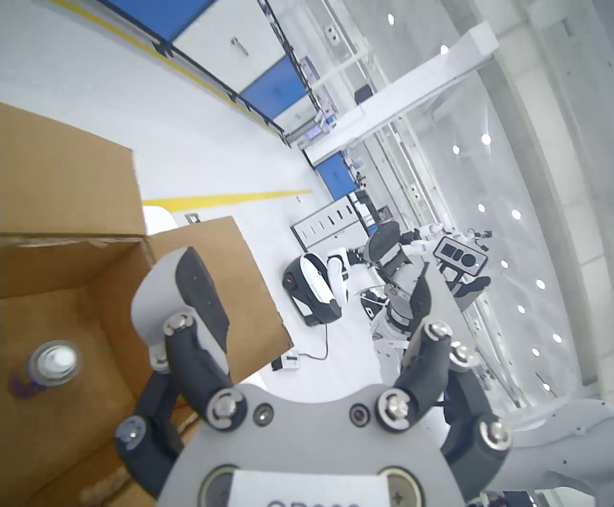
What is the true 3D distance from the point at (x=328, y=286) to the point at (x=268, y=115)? My estimate is 12.9 feet.
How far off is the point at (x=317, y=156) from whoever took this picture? Looks like 24.1 feet.
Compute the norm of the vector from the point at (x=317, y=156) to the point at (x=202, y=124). Somewhere around 18.3 feet.
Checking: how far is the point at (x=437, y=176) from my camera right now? Its depth is about 25.8 feet.
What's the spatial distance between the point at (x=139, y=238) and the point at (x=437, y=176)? ~30.3 feet
